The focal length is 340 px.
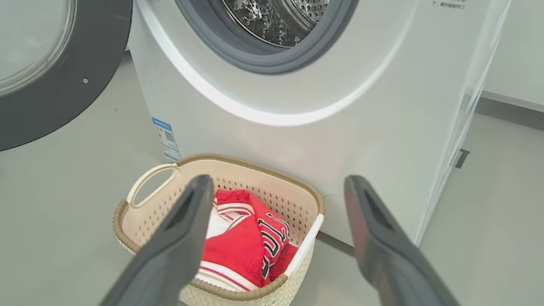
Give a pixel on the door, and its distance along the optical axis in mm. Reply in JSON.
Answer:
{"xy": [33, 107], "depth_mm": 485}

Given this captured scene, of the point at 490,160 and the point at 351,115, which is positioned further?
the point at 490,160

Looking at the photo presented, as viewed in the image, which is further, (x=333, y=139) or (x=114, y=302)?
(x=333, y=139)

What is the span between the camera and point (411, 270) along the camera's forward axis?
80 mm

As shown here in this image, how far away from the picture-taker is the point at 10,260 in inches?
23.72

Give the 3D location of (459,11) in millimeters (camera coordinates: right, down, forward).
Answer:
(175, -132, 325)

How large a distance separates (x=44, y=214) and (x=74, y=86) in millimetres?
354

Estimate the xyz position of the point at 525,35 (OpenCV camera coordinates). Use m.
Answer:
(0.582, -0.271, 0.790)

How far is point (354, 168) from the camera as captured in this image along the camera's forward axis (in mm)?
485

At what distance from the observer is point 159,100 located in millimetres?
688

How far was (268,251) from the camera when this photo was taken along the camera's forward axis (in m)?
0.476

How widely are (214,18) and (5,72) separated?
310 mm

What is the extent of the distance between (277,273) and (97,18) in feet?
1.536

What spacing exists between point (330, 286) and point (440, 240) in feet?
0.770

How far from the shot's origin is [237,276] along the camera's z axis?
17.95 inches

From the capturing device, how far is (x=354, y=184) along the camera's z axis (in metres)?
0.111

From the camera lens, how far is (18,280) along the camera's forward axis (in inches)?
22.30

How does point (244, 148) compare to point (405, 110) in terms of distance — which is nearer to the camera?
point (405, 110)
